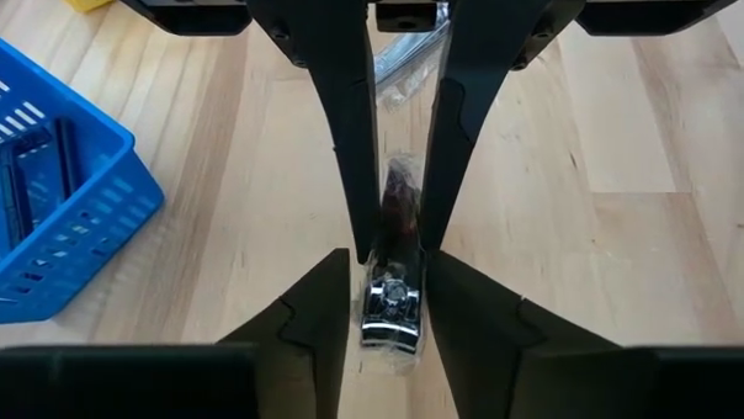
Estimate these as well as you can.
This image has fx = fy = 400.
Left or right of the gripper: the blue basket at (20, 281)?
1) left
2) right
1
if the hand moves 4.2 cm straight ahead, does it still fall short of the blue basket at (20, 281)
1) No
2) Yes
2
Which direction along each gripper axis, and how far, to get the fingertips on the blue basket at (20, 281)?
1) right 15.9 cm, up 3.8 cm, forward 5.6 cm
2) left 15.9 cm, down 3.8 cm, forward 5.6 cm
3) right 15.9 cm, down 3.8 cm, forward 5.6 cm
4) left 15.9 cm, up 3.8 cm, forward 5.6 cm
2
